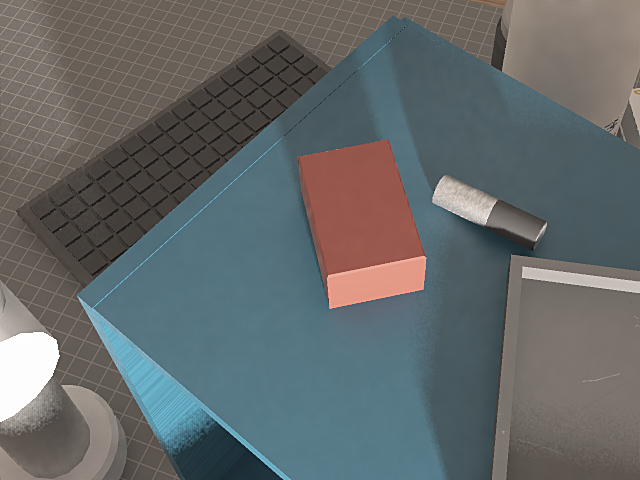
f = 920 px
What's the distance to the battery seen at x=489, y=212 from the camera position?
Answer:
39.9 cm
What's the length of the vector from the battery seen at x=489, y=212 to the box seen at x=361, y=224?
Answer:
5.9 cm
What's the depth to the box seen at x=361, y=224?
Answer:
38.2 cm
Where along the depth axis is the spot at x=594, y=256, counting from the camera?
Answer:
40.0 cm
